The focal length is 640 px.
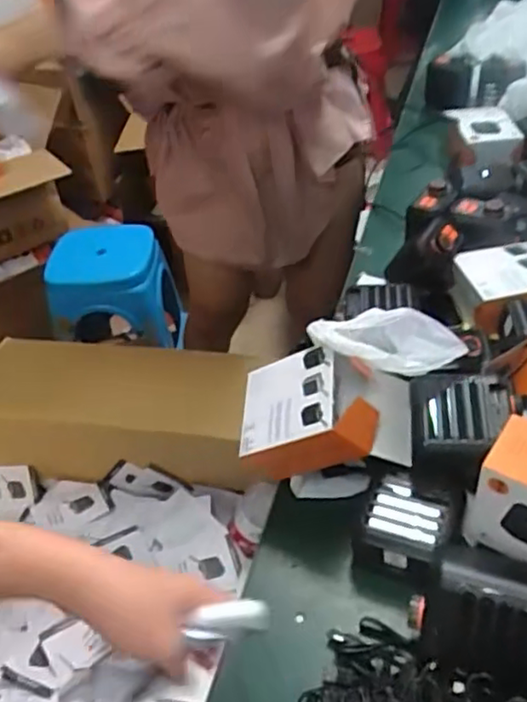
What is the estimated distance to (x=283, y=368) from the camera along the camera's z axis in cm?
63.8

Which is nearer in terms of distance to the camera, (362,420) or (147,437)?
(362,420)

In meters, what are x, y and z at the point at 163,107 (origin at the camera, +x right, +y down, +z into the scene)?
(-0.158, -0.386, 1.007)

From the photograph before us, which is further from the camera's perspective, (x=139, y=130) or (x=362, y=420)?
(x=139, y=130)

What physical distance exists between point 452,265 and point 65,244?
125.3 centimetres

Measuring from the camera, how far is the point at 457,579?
1.598 feet

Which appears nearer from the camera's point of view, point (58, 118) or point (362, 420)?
point (362, 420)

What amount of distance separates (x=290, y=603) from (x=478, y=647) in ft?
0.54

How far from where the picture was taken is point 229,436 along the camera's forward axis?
794 millimetres

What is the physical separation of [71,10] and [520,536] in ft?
2.07

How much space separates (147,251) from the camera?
5.686ft

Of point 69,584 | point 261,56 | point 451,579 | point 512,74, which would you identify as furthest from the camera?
point 512,74

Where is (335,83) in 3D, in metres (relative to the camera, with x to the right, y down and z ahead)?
(0.117, -0.437, 1.032)

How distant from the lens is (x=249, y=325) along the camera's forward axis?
229.4 cm

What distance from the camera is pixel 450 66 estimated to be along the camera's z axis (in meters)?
1.29

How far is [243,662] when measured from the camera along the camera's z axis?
0.53 m

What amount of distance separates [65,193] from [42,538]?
2.15 meters

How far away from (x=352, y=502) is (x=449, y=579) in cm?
16.1

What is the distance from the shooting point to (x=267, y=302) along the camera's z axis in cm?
220.8

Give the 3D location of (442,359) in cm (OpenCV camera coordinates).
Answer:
(17.2, 0.8, 61.1)

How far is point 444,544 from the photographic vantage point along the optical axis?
531 millimetres

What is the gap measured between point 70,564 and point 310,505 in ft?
1.07

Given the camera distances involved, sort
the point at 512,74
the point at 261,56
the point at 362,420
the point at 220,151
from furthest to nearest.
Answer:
the point at 512,74 → the point at 220,151 → the point at 261,56 → the point at 362,420
